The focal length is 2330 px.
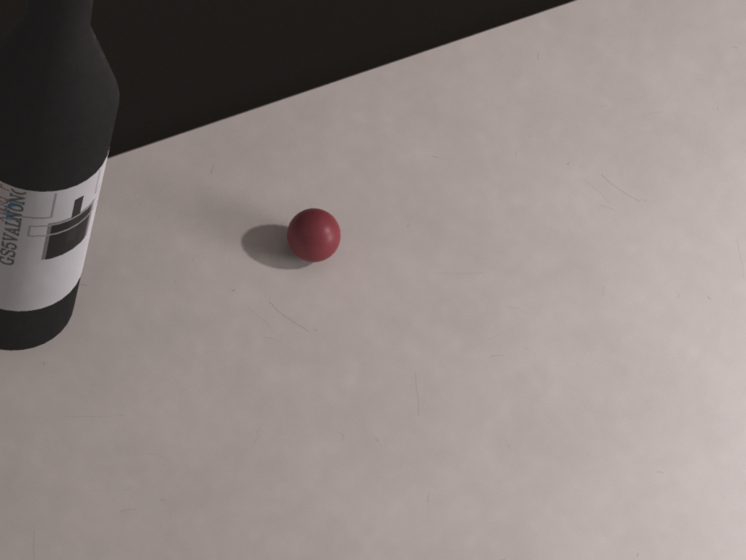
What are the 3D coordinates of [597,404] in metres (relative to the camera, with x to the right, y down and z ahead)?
(0.133, 0.074, 1.388)

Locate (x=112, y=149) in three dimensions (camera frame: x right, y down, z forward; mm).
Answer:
(-225, -112, 2016)

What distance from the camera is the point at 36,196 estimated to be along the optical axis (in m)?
1.201

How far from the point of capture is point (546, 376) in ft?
4.565

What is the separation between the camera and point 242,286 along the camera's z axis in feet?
4.522

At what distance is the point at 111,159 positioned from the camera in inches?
55.52

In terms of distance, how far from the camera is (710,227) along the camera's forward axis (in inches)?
58.59

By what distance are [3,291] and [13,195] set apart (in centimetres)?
8.6

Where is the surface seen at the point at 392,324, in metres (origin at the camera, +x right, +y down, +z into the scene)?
(0.011, 0.027, 1.387)

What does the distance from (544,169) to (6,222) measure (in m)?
0.402

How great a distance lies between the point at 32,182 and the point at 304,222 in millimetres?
230

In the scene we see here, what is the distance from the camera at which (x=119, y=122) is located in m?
1.986

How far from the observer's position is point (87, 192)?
1.220m

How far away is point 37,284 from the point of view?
4.157 feet

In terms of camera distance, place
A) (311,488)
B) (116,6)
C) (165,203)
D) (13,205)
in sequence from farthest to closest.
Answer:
(116,6) > (165,203) > (311,488) > (13,205)

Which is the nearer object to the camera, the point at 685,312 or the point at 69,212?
the point at 69,212

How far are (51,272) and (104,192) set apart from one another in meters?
0.141

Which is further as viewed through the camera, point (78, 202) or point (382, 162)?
point (382, 162)

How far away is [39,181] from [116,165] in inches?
8.63

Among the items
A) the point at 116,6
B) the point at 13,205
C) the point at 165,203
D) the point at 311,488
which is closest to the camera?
the point at 13,205

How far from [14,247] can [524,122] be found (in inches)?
15.78

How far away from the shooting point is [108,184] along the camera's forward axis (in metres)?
1.399
